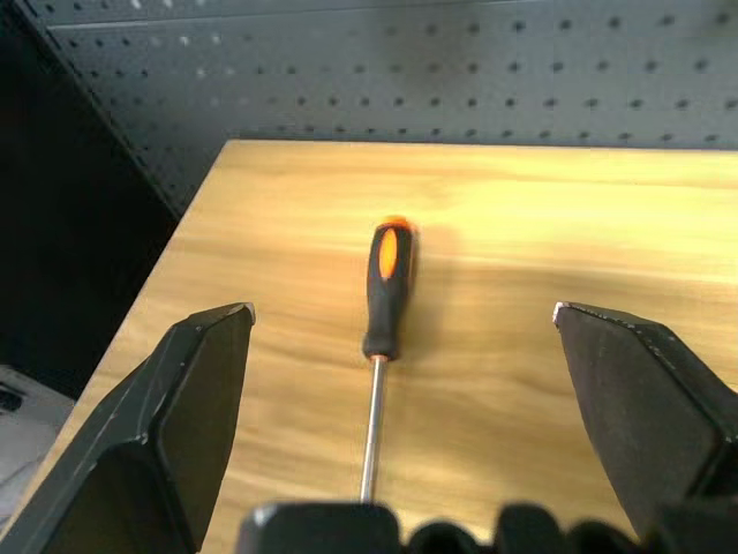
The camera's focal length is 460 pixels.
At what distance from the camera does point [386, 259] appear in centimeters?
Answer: 24.8 cm
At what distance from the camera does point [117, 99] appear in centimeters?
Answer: 37.4 cm
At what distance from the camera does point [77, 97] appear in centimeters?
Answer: 38.4 cm
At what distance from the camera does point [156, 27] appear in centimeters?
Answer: 30.8 cm
